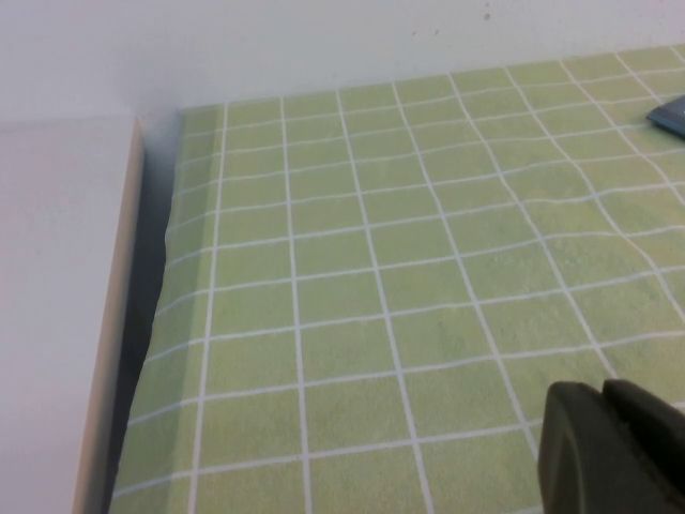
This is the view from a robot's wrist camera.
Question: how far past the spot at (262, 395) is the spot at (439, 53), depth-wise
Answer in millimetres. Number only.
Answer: 283

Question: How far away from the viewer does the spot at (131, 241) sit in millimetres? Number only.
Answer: 485

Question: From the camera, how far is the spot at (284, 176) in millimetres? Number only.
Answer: 511

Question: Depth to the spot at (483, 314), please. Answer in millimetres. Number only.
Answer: 367

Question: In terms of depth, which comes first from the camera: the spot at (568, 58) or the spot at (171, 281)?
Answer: spot at (171, 281)

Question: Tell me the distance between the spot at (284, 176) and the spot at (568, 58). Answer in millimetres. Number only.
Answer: 322

